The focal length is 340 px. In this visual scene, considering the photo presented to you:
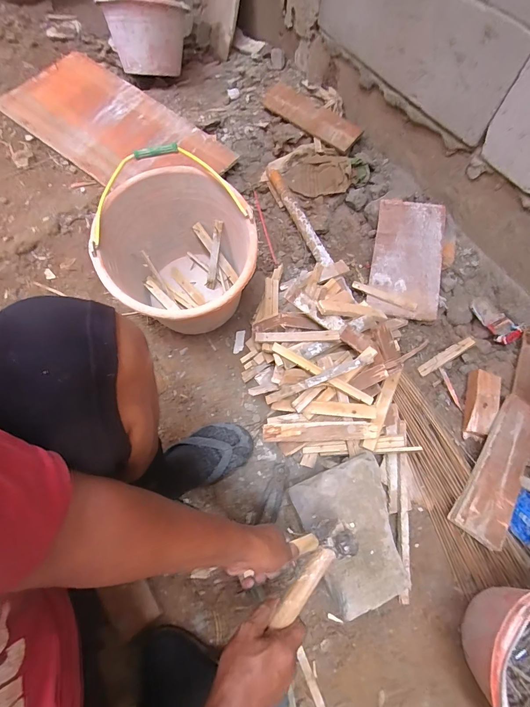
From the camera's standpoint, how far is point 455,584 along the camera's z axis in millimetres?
621

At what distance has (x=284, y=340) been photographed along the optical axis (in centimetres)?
66.1

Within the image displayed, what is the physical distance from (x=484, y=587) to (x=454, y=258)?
704 millimetres

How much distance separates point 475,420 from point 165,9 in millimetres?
1314

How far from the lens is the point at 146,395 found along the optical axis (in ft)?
1.14

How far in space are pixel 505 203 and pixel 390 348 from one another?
45.6 cm

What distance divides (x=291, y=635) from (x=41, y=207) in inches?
42.21

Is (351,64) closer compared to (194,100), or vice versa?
(351,64)

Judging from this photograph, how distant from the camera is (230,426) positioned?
0.70 m

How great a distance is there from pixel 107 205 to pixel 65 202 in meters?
0.40

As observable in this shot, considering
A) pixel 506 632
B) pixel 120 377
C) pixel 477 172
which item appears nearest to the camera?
pixel 120 377

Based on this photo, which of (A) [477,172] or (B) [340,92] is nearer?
(A) [477,172]

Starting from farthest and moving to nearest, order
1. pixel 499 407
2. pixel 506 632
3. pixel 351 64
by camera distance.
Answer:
pixel 351 64 → pixel 499 407 → pixel 506 632

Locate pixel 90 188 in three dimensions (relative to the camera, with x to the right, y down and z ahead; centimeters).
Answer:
(-47.7, -45.0, 92.0)

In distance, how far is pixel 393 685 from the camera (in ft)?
1.88

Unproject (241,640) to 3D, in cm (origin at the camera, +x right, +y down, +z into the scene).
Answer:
(-2.6, 33.0, 38.7)

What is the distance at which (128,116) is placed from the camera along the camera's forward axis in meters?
1.00

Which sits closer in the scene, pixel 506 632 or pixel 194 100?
pixel 506 632

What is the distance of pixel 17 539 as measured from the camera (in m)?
0.22

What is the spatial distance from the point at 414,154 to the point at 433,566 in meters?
0.95

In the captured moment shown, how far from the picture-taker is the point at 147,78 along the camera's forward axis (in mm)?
1078

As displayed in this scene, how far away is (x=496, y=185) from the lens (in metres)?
0.76

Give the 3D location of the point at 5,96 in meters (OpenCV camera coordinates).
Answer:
(-0.794, -0.786, 1.033)
